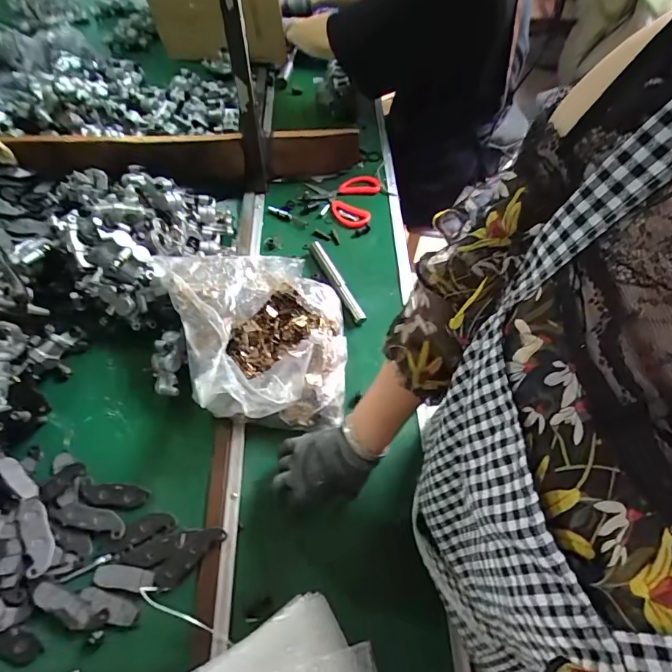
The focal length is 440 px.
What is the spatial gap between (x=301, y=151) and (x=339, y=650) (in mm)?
777

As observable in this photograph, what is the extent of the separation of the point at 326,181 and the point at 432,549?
0.726 meters

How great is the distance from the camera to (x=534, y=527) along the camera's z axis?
0.223 metres

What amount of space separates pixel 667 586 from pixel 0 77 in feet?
5.445

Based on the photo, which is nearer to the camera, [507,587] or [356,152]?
[507,587]

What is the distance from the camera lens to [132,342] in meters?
0.713

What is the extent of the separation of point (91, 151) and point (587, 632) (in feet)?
3.444

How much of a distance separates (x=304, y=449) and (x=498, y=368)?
31.1cm

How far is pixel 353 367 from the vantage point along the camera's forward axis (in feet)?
2.241

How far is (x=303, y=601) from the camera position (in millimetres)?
449

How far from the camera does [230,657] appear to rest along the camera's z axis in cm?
41.9

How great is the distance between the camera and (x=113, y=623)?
0.490 metres

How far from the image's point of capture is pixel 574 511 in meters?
0.218

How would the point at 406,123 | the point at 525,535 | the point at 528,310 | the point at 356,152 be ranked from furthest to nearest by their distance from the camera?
the point at 406,123, the point at 356,152, the point at 528,310, the point at 525,535

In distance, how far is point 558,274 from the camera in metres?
0.240

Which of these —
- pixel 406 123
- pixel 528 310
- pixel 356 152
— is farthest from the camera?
pixel 406 123

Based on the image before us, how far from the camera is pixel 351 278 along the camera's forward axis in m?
0.761

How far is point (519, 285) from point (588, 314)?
0.192 feet

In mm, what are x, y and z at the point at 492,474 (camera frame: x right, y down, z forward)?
(94, 83, 261)

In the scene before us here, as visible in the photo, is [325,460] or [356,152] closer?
[325,460]

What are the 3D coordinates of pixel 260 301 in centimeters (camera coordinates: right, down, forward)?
(-10.6, -4.8, 61.7)

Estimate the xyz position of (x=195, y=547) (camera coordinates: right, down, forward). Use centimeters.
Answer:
(-16.9, 25.5, 52.3)

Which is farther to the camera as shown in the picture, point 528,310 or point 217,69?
point 217,69
